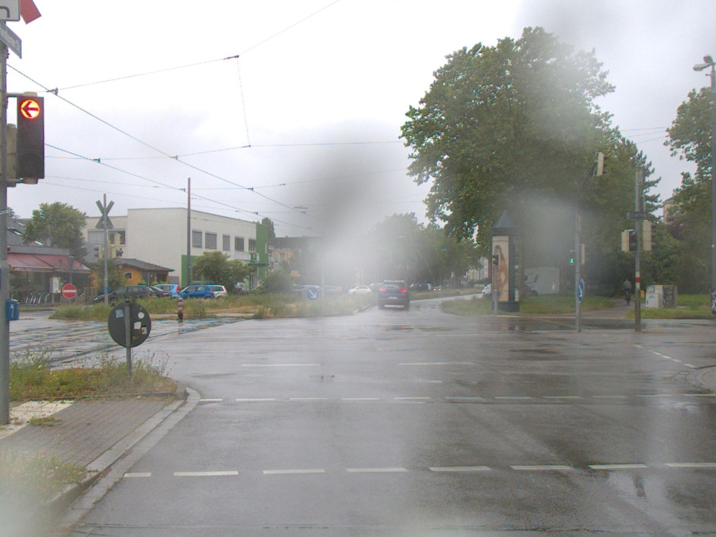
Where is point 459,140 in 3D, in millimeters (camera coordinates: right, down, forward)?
(5900, -7103, 50055)

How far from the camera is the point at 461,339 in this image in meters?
21.0

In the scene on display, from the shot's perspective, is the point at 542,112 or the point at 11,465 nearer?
the point at 11,465

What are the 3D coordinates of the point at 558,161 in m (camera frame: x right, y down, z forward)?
(12.23, -6.25, 52.96)

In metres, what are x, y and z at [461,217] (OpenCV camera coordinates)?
(6.93, -3.26, 57.40)

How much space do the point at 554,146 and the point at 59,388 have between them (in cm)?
4146

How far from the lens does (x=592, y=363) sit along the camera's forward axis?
1613cm

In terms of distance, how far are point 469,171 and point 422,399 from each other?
4102cm

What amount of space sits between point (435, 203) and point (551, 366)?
41.2m

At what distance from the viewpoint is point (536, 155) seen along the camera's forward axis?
49.6 meters

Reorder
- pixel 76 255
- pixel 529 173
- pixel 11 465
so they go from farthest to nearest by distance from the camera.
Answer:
pixel 76 255, pixel 529 173, pixel 11 465

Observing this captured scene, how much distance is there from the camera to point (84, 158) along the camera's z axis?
29.5 ft

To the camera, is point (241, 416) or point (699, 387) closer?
point (241, 416)

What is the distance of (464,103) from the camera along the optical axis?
51.0 metres

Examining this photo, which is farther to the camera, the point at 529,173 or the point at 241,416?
the point at 529,173

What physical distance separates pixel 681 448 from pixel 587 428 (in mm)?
1117

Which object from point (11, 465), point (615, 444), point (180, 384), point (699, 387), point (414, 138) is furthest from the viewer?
point (414, 138)

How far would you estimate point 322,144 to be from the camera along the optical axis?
35.8 metres

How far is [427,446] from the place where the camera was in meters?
8.01

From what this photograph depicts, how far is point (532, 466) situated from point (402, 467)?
1.10m

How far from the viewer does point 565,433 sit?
8.74m

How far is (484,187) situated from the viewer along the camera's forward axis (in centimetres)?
4995

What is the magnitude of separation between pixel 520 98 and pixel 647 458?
146 ft
